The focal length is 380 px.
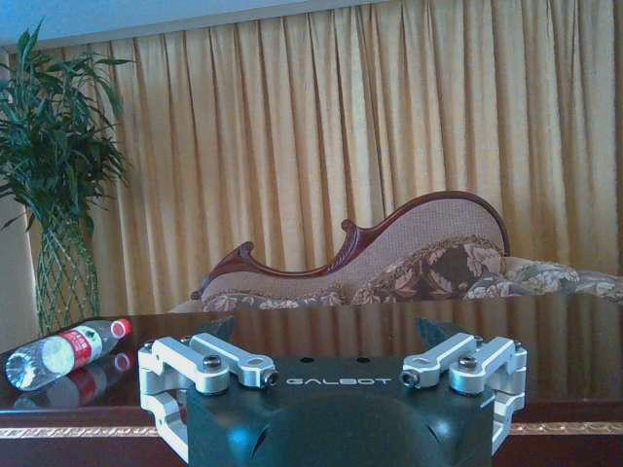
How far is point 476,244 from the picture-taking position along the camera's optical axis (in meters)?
1.70

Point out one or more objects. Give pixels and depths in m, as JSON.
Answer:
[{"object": "tabletop", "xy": [565, 341], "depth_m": 0.583}]

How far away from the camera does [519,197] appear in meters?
2.44

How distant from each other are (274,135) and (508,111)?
1.52m

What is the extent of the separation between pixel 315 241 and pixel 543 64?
5.991 ft

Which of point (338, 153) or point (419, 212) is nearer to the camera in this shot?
point (419, 212)

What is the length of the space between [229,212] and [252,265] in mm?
691

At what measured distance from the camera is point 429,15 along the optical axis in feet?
8.05

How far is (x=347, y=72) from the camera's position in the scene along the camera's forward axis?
247.5 centimetres

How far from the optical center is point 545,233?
95.51 inches

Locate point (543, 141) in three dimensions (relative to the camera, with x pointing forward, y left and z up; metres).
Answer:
(2.405, -1.501, 0.602)

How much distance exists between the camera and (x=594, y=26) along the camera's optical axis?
7.688 ft

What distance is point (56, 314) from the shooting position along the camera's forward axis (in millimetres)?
2114

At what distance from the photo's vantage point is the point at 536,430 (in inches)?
16.79

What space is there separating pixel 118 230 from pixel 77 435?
8.270ft

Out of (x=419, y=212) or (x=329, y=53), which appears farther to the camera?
(x=329, y=53)

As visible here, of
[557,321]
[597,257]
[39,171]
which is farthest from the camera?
[597,257]

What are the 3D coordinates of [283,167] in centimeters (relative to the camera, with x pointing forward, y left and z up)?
(258.8, 16.2, 46.3)
